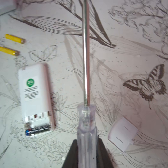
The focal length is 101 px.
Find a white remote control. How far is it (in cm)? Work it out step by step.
Position in the image: (35, 96)
Opposite edges: (31, 65), (40, 133)
Size in the image = √((40 − 31)² + (133 − 65)²) = 69 px
Real size ≈ 12.5 cm
Distance = focal length × real size ÷ size in the image = 101 × 12.5 ÷ 69 = 18.3 cm
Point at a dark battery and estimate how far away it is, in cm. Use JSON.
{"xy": [37, 129], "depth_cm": 18.4}
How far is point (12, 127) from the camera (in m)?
0.202
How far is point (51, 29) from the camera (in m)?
0.237
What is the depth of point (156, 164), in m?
0.175
